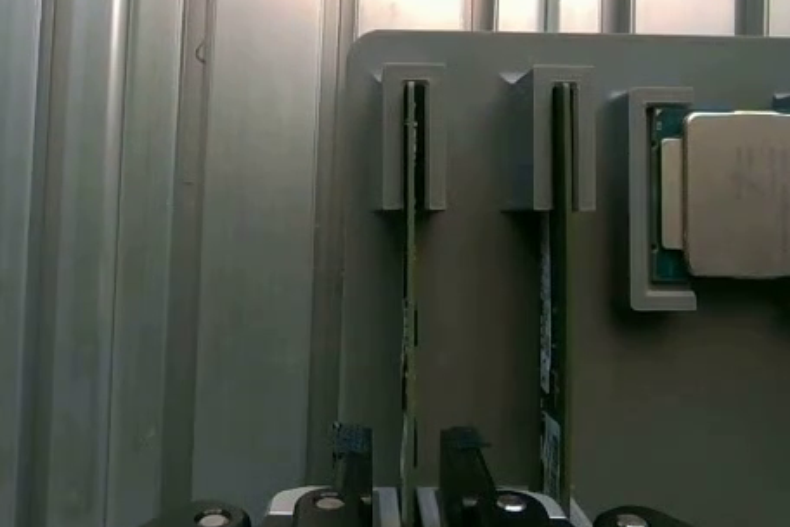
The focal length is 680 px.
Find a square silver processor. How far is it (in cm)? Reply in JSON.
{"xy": [752, 167], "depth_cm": 17.4}
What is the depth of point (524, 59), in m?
0.188
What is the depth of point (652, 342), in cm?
18.5
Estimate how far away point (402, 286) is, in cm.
18.6
